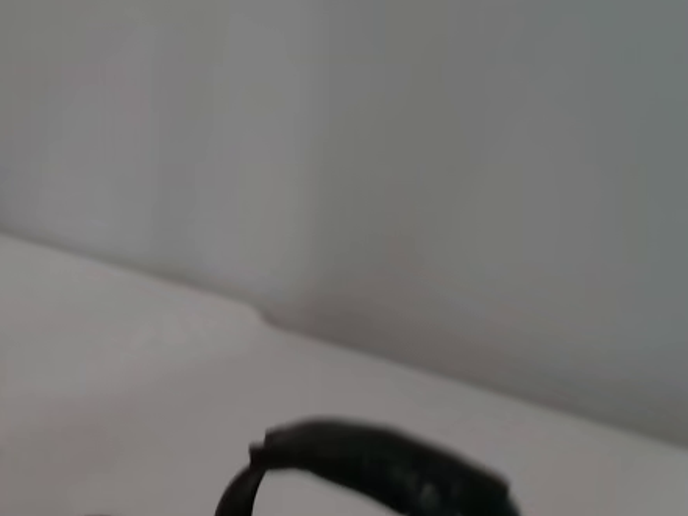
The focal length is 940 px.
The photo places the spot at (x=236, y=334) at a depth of 68.3 cm.
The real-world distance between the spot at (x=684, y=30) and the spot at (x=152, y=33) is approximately 41.8 cm.
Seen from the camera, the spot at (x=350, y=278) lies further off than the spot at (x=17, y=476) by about 18.8 cm.
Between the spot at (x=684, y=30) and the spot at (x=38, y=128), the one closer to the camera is the spot at (x=684, y=30).
